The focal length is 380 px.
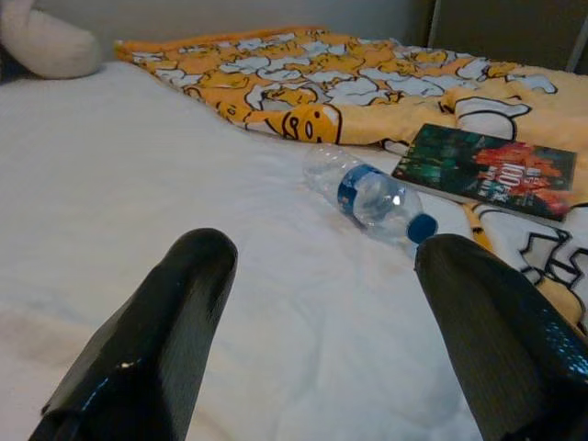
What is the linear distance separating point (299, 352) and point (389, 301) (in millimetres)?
102

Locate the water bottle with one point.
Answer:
(368, 193)

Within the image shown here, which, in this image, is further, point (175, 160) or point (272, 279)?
point (175, 160)

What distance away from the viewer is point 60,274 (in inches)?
14.73

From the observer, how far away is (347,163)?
498 millimetres

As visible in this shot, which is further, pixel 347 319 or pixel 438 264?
pixel 347 319

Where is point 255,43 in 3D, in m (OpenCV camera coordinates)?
(-0.141, -0.588, 1.241)

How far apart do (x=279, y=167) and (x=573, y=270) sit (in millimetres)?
383

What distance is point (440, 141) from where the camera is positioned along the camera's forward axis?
55.9cm

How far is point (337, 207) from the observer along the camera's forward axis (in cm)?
47.1

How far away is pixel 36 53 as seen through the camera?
901mm

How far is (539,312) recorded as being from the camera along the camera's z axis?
6.6cm

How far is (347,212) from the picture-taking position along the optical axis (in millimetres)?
454

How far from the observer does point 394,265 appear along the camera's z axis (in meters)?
0.395

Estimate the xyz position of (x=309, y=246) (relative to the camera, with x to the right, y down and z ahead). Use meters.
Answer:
(0.012, 0.029, 0.417)

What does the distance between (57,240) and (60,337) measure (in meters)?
0.152

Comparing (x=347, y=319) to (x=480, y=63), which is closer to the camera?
(x=347, y=319)

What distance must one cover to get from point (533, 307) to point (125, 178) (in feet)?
1.829
